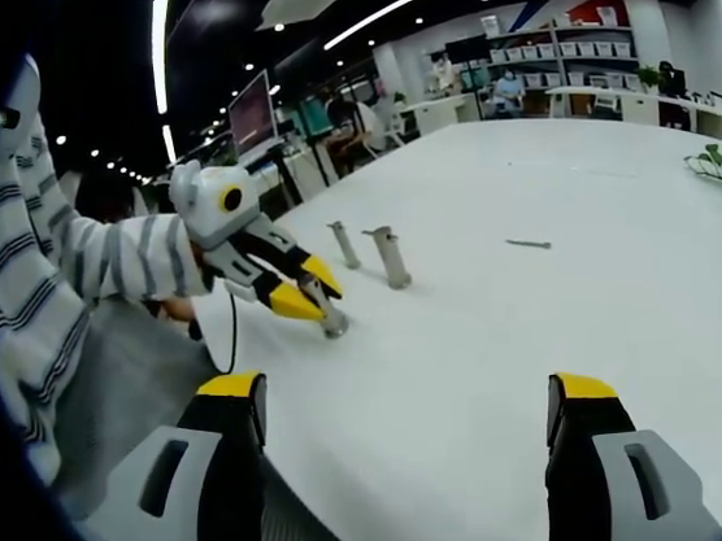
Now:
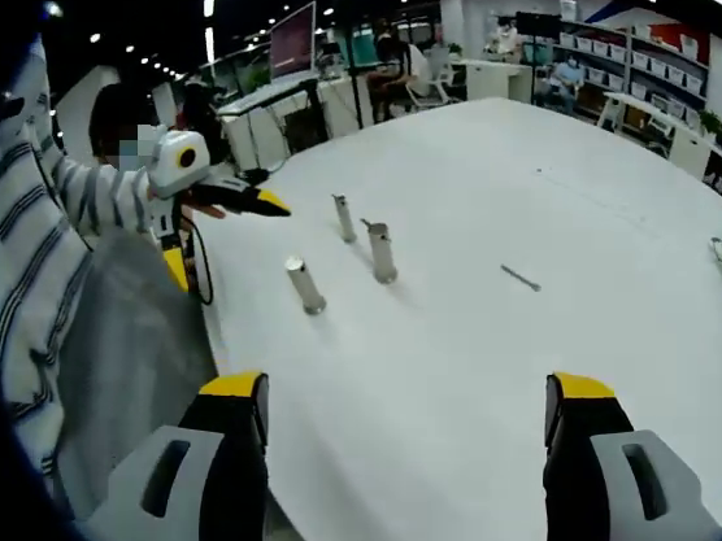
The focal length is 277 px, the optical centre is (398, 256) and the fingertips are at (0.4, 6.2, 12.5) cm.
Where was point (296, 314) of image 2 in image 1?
[319, 340]
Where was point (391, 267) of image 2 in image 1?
[404, 274]
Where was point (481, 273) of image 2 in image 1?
[489, 251]
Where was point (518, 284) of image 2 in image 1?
[528, 249]
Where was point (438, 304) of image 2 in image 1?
[458, 288]
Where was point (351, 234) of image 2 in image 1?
[354, 260]
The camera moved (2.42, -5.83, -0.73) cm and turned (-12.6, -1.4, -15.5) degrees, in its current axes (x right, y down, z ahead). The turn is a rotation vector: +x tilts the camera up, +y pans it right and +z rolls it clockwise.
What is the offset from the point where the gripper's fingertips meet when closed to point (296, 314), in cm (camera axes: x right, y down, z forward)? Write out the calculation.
Same point in image 1: (319, 340)
Lens distortion: small
With the camera's turn undone = (319, 340) rotated by (12.6, 1.4, 15.5) degrees = (318, 255)
Disparity in y = 255 - 314 = -59 px
Pixels from centre = 255 - 256 = -1 px
Depth = (focal length × move down - pixels from centre × move ahead) / disparity = (277 × (-5.83) - (-1) × (-0.73)) / (-59) = (-1614.91 - 0.73) / (-59) = -1615.64 / (-59) = 27.4 cm
Right of the camera ≈ -10.7 cm
Down from the camera ≈ 6.1 cm
Offset = (right, down, depth) - fingertips = (-10.7, 6.1, 27.4) - (0.4, 6.2, 12.5) = (-11.1, -0.1, 14.9) cm
Between the fingers? no
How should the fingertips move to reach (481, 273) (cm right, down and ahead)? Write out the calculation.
Same point in image 1: (489, 251)
Lens distortion: small
With the camera's turn undone = (489, 251) rotated by (12.6, 1.4, 15.5) degrees = (505, 216)
Disparity in y = 216 - 273 = -57 px
Pixels from centre = 216 - 256 = -40 px
Depth = (focal length × move down - pixels from centre × move ahead) / disparity = (277 × (-5.83) - (-40) × (-0.73)) / (-57) = (-1614.91 - 29.2) / (-57) = -1644.11 / (-57) = 28.8 cm
Right of the camera ≈ 8.9 cm
Down from the camera ≈ 1.8 cm
Offset = (right, down, depth) - fingertips = (8.9, 1.8, 28.8) - (0.4, 6.2, 12.5) = (8.5, -4.4, 16.3) cm
Between the fingers? no
